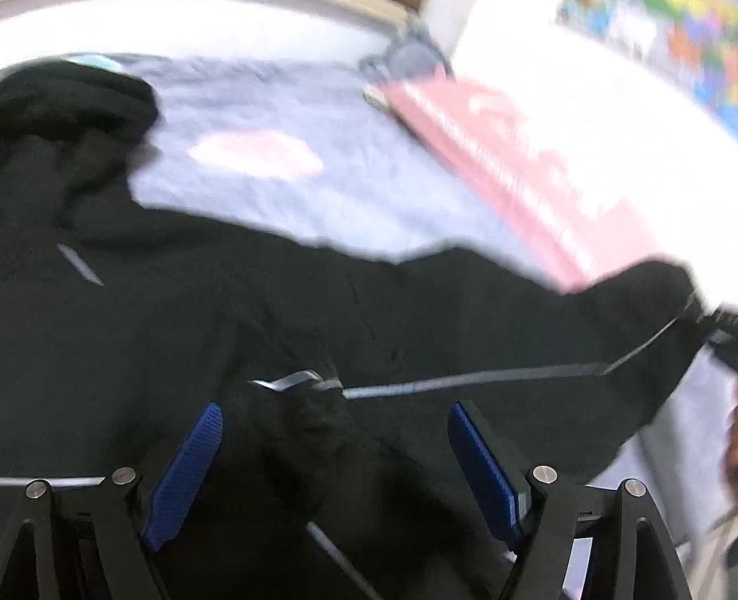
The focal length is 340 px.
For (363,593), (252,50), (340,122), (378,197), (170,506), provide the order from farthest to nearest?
(252,50), (340,122), (378,197), (363,593), (170,506)

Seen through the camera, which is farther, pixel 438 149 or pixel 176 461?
pixel 438 149

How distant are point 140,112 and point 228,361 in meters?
0.270

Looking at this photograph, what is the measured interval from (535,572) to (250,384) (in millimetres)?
156

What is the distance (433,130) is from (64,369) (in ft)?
2.208

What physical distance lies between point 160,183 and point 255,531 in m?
0.311

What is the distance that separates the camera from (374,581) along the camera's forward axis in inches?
4.38

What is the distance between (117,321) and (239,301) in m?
0.079

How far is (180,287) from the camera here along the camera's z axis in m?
0.193

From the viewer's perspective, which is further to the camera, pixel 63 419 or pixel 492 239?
pixel 492 239

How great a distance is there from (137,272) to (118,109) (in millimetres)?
206

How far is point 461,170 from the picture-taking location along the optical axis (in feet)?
1.871

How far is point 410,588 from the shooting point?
11.1 cm

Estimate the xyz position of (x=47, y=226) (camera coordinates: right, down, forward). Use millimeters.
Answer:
(-233, -58, 165)

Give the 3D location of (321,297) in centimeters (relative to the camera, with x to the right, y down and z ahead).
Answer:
(-3.3, -0.2, 23.5)

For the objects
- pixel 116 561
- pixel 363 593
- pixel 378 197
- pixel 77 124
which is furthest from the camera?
pixel 378 197

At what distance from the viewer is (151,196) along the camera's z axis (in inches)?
10.25

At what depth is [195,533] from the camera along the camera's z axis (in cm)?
10.4

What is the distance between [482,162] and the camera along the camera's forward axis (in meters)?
0.552

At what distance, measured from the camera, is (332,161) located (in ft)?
1.425

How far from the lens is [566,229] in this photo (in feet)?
1.526

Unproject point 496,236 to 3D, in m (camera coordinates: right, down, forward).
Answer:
(0.183, -0.091, 0.463)

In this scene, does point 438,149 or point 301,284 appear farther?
point 438,149
